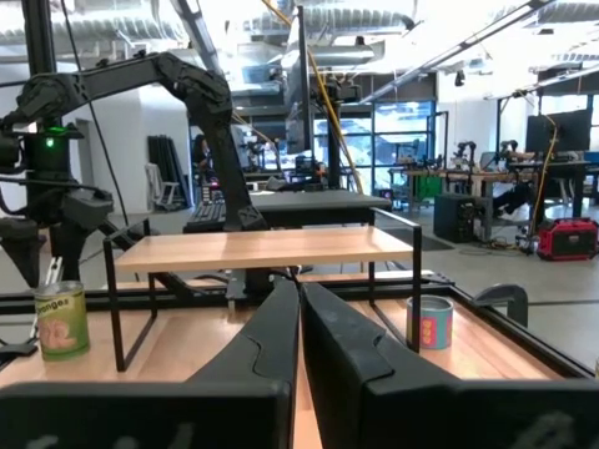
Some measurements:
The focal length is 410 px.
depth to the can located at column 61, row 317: 57.2 cm
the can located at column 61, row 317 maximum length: 11.2 cm
